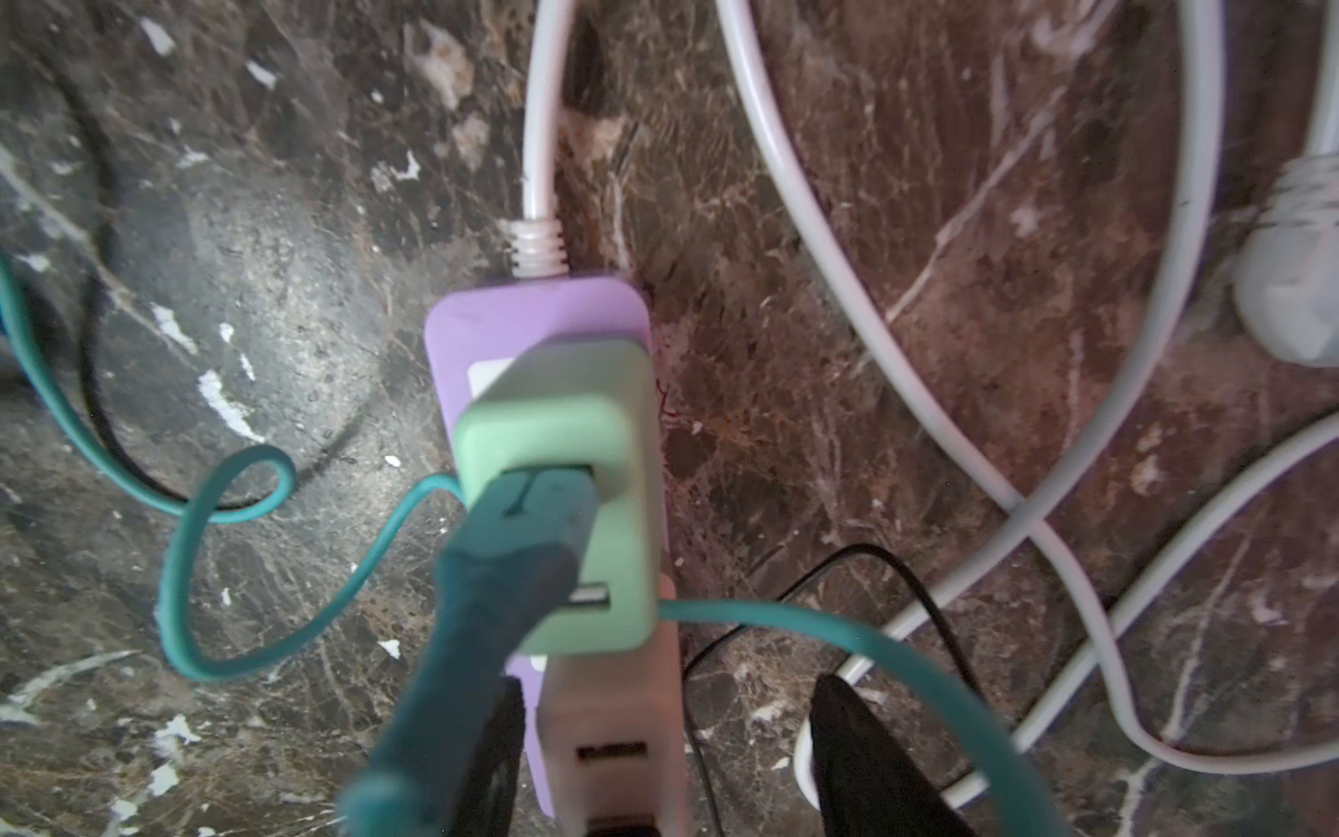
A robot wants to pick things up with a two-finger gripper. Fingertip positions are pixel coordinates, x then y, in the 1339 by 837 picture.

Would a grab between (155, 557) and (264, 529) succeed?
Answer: No

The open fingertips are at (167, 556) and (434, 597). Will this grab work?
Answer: Yes

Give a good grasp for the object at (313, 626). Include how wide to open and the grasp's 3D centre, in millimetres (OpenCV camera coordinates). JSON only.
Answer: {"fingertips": [[189, 487], [395, 617]], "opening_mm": 51, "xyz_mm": [-85, 28, 110]}

